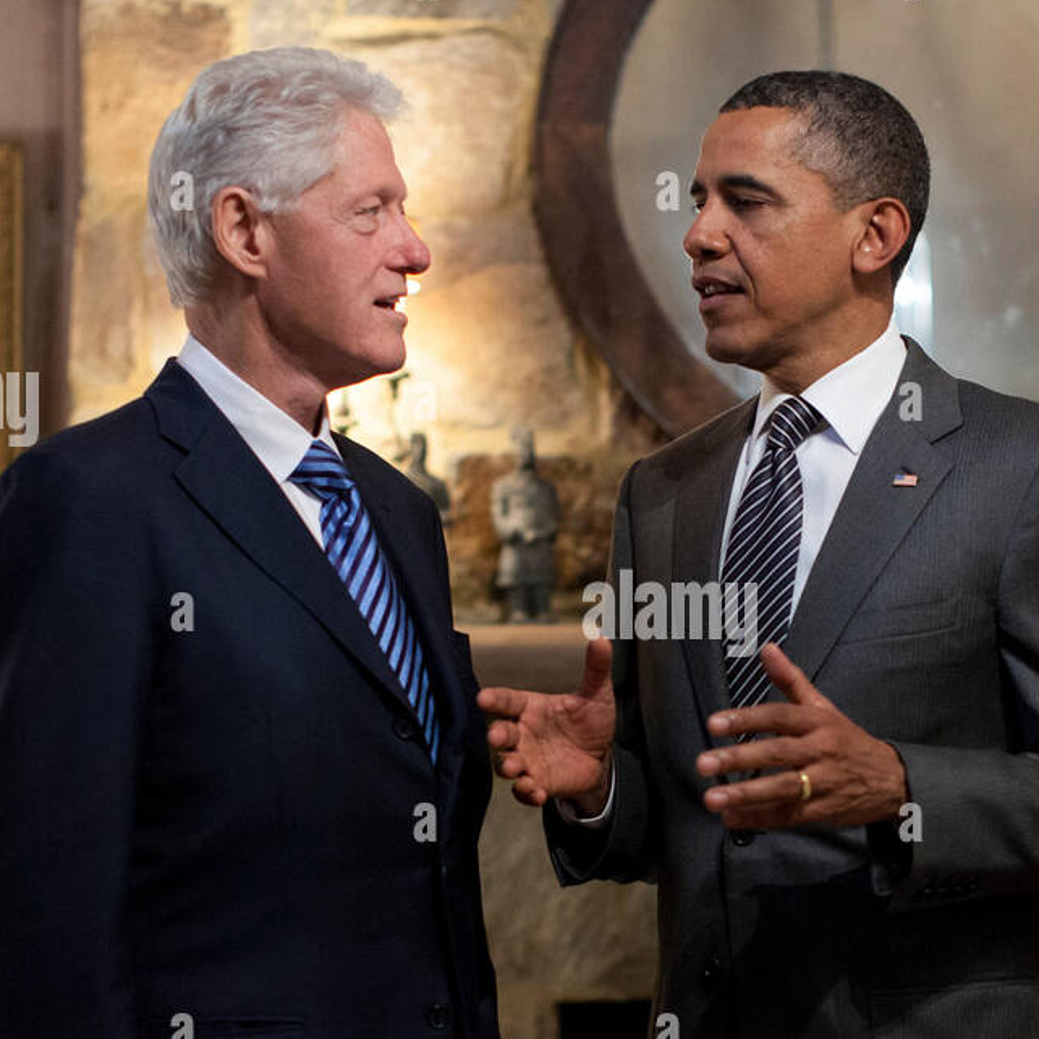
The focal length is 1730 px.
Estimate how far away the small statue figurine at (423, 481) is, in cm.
259.4
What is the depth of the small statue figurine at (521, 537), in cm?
258.4
